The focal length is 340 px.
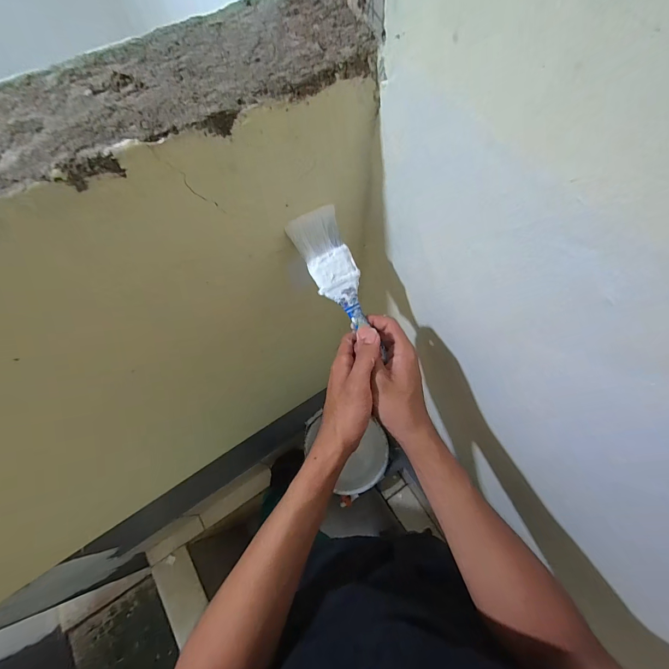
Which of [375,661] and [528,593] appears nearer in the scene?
[375,661]

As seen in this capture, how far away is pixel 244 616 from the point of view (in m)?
0.292

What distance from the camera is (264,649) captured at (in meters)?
0.297

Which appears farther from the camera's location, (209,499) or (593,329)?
(209,499)

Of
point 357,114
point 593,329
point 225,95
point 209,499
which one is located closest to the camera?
point 593,329

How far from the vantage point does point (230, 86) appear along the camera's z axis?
25.2cm

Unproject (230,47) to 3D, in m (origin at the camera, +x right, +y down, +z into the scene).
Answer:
(-0.081, -0.225, 0.267)

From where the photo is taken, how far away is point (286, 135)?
0.281 metres

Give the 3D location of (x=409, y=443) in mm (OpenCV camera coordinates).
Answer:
(78, 114, 354)

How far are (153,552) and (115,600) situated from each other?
113.5 cm

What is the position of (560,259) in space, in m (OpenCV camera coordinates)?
(0.148, -0.049, 0.223)

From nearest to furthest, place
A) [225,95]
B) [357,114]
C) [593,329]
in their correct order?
[593,329] < [225,95] < [357,114]

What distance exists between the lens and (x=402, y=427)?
0.352 metres

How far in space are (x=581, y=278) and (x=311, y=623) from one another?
1.247ft

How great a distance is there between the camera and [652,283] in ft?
0.602

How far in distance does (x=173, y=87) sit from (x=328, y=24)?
0.438 feet

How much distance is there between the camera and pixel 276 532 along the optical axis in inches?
12.85

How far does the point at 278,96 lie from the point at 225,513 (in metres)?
1.392

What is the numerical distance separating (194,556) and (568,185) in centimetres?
153.4

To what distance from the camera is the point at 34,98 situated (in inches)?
9.65

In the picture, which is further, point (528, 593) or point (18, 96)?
point (528, 593)

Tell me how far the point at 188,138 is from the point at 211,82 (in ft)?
0.166

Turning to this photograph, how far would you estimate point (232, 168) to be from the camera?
10.94 inches
